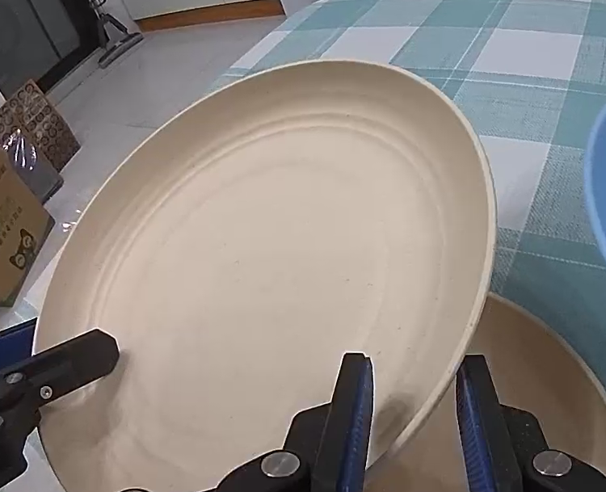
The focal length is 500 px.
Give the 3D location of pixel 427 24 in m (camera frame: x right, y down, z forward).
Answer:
(0.107, -0.206, 0.415)

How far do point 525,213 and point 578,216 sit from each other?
0.03m

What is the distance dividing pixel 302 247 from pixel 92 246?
112 mm

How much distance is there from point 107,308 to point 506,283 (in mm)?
185

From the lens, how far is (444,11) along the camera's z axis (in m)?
0.42

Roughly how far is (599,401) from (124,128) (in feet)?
5.74

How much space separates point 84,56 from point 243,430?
103.01 inches

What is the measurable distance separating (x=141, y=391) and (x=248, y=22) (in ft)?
6.49

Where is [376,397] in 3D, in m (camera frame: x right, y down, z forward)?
(0.020, 0.043, 0.134)

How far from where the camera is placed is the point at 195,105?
0.23 m

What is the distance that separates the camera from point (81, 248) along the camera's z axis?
0.734 feet

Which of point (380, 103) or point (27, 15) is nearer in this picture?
point (380, 103)

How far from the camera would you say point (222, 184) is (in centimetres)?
22.1

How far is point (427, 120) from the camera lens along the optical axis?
16.6 cm

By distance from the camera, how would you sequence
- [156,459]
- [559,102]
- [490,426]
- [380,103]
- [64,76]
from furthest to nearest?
[64,76]
[559,102]
[380,103]
[156,459]
[490,426]

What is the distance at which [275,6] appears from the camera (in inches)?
70.44

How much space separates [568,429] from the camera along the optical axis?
0.462ft

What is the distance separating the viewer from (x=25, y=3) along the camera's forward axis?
6.311ft

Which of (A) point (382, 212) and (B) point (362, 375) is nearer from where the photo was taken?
(B) point (362, 375)

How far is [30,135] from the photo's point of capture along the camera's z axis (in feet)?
4.84

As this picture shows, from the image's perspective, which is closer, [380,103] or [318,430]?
[318,430]

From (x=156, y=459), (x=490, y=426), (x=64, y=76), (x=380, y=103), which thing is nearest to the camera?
(x=490, y=426)

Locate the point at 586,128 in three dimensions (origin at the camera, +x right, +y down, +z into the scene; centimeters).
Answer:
(17.0, -7.4, 26.1)
